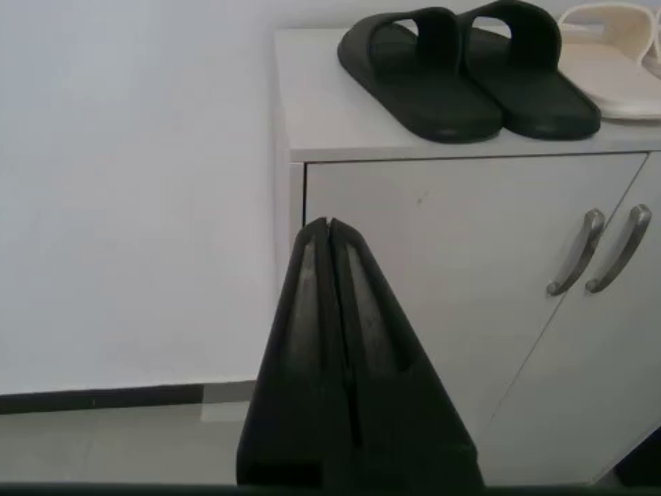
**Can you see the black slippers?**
yep

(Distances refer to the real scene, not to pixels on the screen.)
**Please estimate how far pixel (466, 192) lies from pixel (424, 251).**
62 mm

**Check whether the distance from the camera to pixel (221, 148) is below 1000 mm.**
yep

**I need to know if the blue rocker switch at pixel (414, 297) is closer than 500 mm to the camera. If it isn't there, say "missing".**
missing

